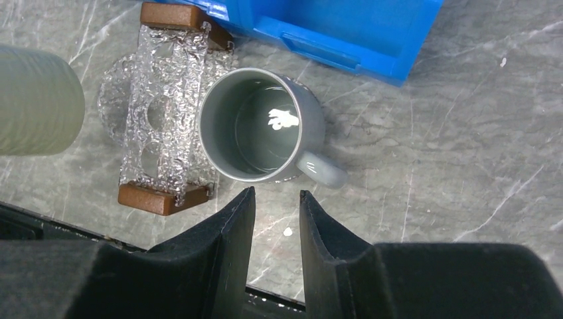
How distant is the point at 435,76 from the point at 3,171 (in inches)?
23.11

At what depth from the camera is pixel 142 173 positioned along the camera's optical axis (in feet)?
0.919

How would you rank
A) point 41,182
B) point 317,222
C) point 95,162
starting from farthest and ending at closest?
1. point 41,182
2. point 95,162
3. point 317,222

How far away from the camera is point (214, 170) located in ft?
1.081

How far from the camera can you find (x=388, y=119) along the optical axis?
0.939 ft

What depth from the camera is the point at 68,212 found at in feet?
1.292

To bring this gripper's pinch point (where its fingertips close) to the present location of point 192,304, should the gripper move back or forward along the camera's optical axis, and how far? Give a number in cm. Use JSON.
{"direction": "back", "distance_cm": 9.1}

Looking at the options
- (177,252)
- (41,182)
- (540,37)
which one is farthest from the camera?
(41,182)

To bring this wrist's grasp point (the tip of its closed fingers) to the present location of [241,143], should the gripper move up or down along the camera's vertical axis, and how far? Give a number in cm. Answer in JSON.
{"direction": "up", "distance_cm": 3.4}

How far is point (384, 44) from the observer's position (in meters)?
0.283

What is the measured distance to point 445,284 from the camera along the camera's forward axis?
3.0 centimetres

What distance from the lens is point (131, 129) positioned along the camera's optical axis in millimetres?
279

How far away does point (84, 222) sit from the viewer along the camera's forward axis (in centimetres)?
38.8

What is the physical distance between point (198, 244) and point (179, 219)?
29.9 cm

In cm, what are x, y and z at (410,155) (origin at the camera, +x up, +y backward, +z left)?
(0.2, -28.2, -12.2)

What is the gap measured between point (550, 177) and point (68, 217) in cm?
56.0

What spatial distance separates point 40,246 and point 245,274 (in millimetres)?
93

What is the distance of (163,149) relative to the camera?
0.896ft

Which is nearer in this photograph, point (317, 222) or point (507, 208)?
point (317, 222)

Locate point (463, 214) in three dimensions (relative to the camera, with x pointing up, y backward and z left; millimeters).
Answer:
(-54, -273, -169)

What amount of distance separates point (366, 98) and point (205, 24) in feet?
0.552

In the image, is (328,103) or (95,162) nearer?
(328,103)

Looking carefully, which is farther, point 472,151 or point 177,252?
point 472,151

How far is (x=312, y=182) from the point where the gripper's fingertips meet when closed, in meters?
0.162

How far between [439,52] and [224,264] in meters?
0.284

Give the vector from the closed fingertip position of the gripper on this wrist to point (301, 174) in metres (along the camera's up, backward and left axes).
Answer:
(0.002, -0.151, -0.021)

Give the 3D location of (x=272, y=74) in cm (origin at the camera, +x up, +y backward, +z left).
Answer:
(6.4, -22.0, 1.1)
